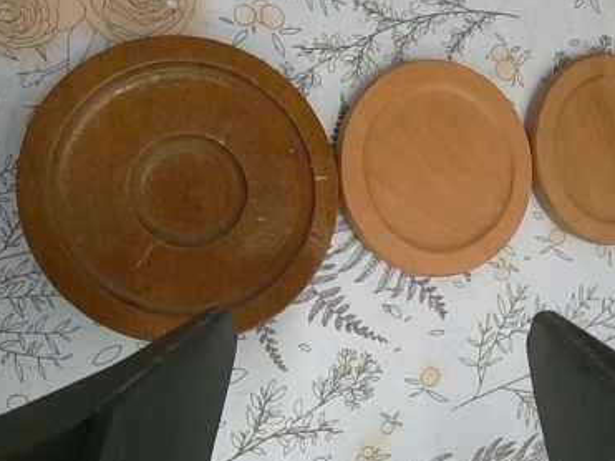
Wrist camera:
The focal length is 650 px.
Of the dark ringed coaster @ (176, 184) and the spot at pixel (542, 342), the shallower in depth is the spot at pixel (542, 342).
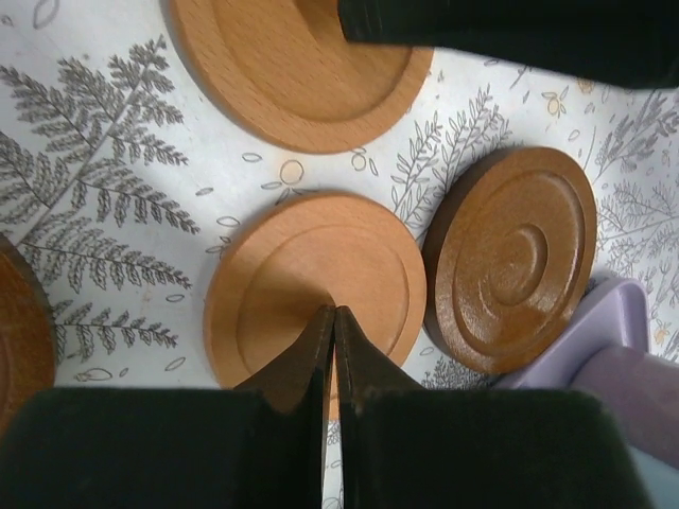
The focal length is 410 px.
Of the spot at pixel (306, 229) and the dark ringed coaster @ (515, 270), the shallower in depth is the spot at pixel (306, 229).
